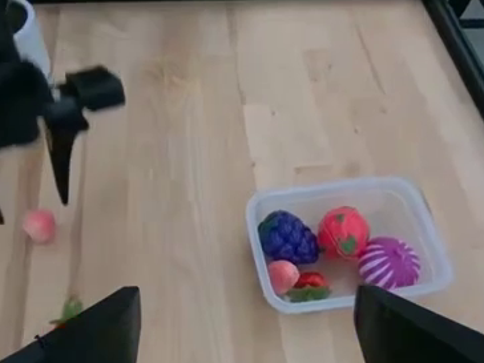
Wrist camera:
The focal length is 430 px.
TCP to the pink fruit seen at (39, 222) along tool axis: 29.5 cm.
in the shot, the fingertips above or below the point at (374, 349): Above.
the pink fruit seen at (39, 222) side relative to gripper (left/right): Left.
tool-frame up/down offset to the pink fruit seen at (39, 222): Down by 8.5 cm.
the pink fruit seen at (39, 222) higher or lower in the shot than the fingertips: Higher.
